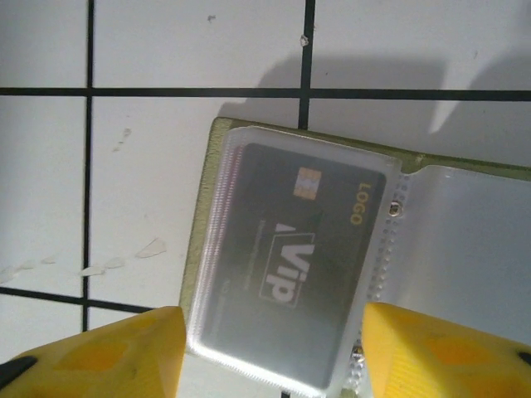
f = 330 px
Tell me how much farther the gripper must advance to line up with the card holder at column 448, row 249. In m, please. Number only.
0.036
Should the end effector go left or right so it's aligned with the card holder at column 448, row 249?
right
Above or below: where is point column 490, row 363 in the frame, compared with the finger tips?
below
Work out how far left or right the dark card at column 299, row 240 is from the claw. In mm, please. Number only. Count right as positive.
11
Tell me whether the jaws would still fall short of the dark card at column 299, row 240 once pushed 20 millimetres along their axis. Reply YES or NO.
YES
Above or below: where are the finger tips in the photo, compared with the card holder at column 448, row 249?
below
